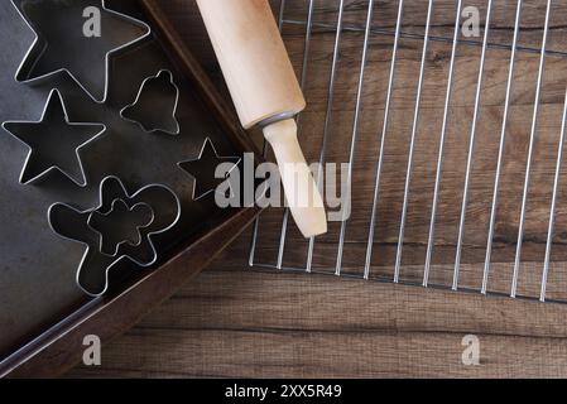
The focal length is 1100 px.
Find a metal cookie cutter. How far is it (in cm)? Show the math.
Position in the image: (124, 251)
Opposite edges: (77, 269), (177, 197)
Span in the image = sqrt((177 - 77)^2 + (269 - 197)^2) = 123 px
Real span ≈ 8.0 cm
Depth = focal length * real span / span in the image = 1100 * 8.0 / 123 = 71.5 cm
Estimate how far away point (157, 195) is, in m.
0.723
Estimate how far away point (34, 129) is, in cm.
70.9
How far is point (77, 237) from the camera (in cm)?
71.7
